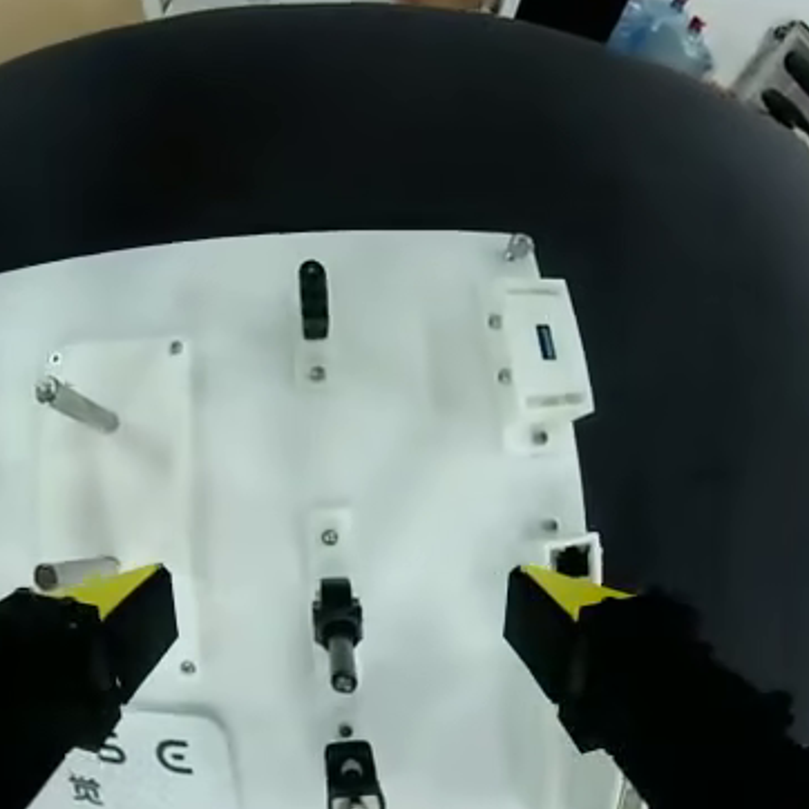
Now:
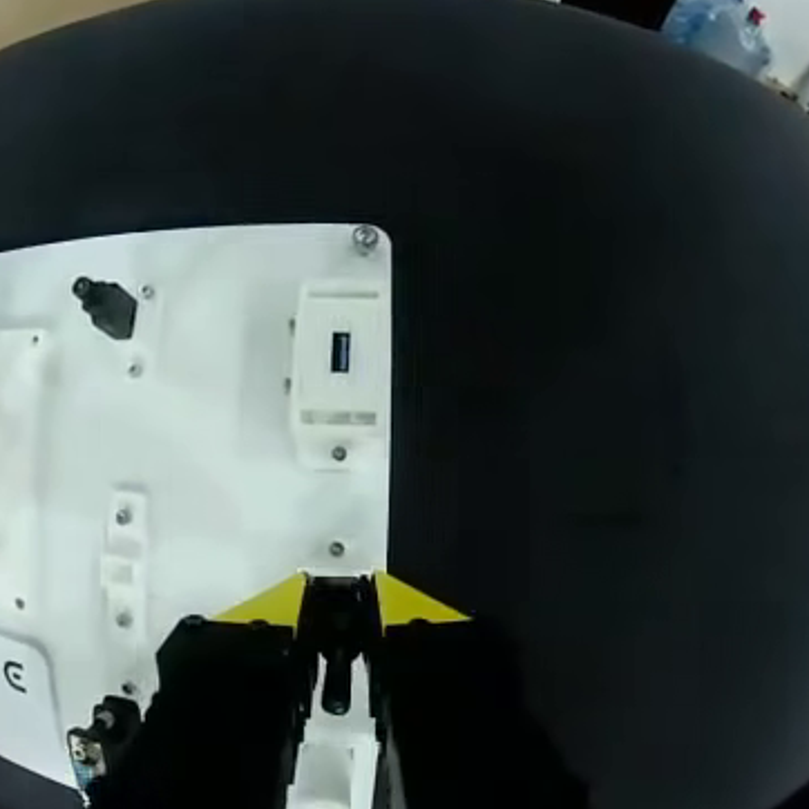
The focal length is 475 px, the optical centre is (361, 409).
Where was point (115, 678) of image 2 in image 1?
[322, 725]
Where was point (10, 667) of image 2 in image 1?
[166, 747]
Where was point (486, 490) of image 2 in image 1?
[641, 456]
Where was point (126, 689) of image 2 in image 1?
[344, 732]
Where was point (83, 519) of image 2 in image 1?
[264, 550]
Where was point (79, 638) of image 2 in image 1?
[264, 691]
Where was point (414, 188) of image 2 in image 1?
[533, 205]
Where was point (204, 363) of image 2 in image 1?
[394, 364]
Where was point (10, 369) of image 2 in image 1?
[140, 384]
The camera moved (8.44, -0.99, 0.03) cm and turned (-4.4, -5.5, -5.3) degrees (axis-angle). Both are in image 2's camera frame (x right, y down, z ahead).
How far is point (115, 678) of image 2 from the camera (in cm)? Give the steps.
Same point in image 1: (322, 725)
Lens distortion: too large to triangulate
Estimated depth ~ 14.1 cm
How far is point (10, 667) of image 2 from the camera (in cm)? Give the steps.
Same point in image 1: (166, 747)
Lens distortion: too large to triangulate
Estimated depth ~ 13.9 cm
